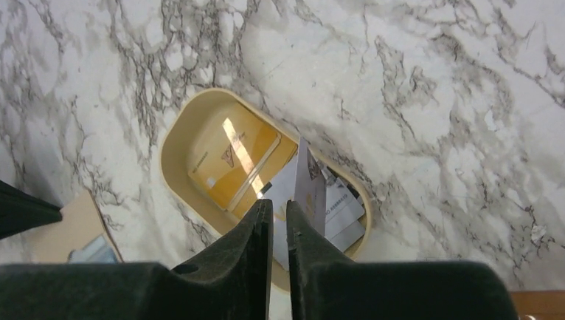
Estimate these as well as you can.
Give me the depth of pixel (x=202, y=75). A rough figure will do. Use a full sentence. The distance from the camera to pixel (x=202, y=75) is 33 centimetres.
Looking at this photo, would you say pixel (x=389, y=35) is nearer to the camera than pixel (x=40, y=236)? yes
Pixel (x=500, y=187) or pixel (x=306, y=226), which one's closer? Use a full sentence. For pixel (x=306, y=226) versus pixel (x=500, y=187), closer to the camera is pixel (x=306, y=226).
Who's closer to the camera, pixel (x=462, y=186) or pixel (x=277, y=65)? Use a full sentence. In this photo, of pixel (x=462, y=186) and pixel (x=277, y=65), the one closer to the camera is pixel (x=462, y=186).
